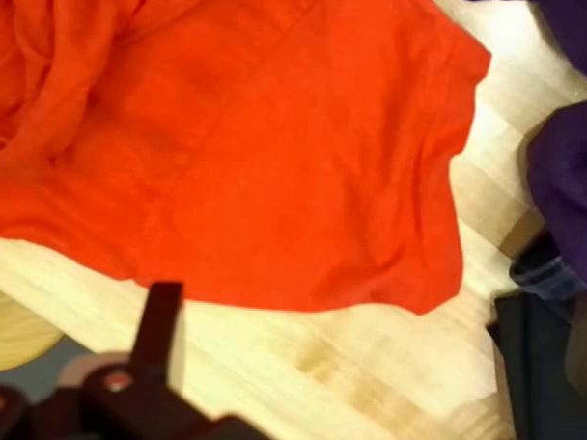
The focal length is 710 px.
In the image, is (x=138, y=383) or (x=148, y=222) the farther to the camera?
(x=148, y=222)

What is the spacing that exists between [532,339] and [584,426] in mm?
55

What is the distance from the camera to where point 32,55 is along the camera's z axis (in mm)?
319

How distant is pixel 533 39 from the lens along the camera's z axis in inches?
13.64

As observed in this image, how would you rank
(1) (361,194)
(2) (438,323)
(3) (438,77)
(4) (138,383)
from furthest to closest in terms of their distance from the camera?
(2) (438,323) > (1) (361,194) > (3) (438,77) > (4) (138,383)

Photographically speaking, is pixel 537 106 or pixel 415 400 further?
pixel 415 400

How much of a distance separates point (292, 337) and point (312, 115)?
135mm

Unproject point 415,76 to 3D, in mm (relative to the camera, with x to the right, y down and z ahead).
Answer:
(59, -70, 350)

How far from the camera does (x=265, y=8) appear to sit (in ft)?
1.123

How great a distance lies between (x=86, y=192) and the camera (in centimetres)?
37.3

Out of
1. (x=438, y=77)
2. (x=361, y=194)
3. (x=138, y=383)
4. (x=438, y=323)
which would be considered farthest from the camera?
(x=438, y=323)

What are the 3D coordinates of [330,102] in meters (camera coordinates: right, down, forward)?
(0.018, -0.059, 0.359)

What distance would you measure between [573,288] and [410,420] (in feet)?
0.444

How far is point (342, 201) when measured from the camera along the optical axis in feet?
1.249

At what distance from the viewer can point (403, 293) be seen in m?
0.396

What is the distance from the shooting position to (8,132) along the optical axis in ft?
1.107

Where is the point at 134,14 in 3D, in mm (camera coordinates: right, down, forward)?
(-76, -97, 335)

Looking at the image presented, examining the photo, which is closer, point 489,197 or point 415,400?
point 489,197

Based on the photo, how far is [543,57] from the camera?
350 millimetres

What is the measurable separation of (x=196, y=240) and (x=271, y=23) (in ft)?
0.403

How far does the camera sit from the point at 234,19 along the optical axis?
34.4 centimetres

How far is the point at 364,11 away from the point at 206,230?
0.140 metres

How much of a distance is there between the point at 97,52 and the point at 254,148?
0.325 feet
